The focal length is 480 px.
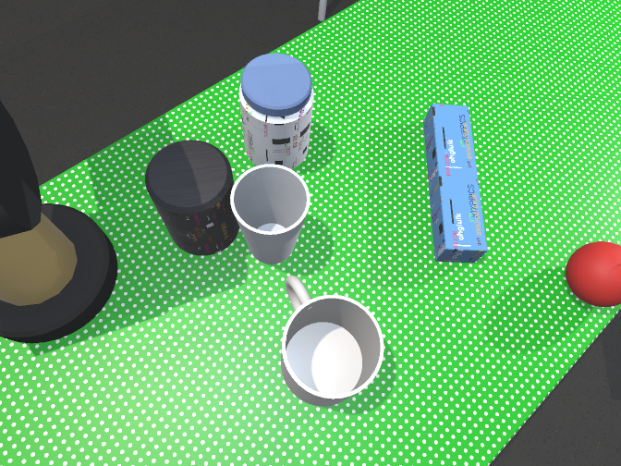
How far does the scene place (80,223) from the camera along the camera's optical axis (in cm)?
47.7

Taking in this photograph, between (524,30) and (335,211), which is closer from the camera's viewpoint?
(335,211)

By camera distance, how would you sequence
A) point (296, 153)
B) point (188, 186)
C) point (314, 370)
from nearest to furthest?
point (188, 186)
point (314, 370)
point (296, 153)

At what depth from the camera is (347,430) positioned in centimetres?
44.9

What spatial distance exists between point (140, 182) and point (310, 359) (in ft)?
0.878

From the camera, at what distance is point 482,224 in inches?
19.75

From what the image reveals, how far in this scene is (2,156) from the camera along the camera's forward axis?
0.312 m

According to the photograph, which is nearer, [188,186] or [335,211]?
[188,186]

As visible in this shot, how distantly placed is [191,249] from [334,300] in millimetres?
167

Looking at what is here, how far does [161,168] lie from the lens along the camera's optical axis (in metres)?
0.421

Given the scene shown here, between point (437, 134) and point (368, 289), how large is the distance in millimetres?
197

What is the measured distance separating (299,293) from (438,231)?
187 millimetres

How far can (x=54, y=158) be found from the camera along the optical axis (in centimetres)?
157.4

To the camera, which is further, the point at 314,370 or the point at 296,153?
the point at 296,153

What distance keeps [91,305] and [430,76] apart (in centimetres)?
48.5

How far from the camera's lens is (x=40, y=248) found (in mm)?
394

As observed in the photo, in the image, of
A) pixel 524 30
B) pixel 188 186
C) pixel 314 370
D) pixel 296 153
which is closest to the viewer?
pixel 188 186

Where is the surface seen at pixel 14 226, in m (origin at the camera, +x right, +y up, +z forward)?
(-0.182, 0.004, 0.304)

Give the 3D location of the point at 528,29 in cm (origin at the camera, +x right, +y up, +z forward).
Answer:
(31.3, 29.3, 67.4)

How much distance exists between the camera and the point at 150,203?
52.8cm

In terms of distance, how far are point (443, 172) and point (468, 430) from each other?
0.267m

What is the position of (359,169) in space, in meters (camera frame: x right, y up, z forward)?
(0.058, 0.075, 0.562)

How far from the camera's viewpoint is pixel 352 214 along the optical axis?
21.22 inches
